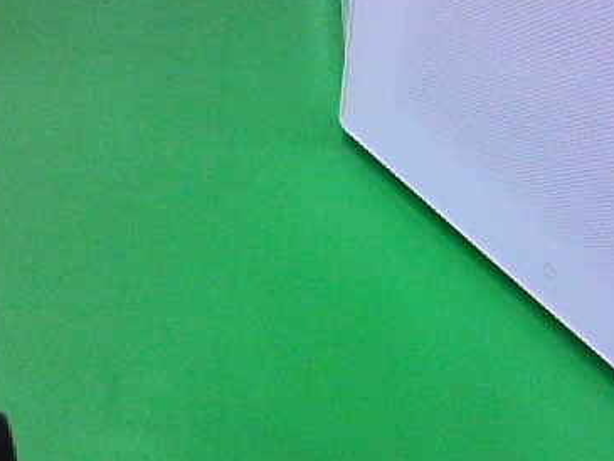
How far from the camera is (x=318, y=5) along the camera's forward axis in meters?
0.629

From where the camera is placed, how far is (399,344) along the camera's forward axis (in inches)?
16.72

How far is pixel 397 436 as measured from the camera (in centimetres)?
38.8

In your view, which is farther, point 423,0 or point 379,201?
point 379,201

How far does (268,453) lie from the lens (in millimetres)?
382

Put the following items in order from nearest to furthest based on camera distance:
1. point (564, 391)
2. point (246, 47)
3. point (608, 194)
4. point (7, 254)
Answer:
point (608, 194) → point (564, 391) → point (7, 254) → point (246, 47)

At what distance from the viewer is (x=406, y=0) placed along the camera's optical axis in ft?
1.407

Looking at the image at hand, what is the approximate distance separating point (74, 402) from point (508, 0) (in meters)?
0.273

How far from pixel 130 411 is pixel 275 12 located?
340 mm

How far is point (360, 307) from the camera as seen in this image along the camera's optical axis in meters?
0.440

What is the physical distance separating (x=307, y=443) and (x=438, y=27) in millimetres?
214

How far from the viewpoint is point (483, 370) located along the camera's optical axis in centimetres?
41.5

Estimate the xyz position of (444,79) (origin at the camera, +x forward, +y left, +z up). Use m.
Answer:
(0.429, -0.072, 0.078)

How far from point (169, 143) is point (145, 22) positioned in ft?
0.429

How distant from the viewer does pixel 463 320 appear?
43.6 cm

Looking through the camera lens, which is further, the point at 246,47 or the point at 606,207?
the point at 246,47

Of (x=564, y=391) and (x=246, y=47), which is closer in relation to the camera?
(x=564, y=391)

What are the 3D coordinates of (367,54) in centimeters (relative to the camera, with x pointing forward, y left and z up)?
(47.4, -3.5, 10.0)

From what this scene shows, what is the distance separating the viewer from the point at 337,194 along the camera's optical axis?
1.629ft

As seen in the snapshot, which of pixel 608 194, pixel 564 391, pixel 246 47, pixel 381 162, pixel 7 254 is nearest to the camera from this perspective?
pixel 608 194

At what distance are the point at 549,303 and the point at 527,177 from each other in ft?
0.237

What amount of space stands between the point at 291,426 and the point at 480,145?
0.171 metres

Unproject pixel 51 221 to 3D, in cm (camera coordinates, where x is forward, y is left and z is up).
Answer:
(47.5, 14.3, 0.5)
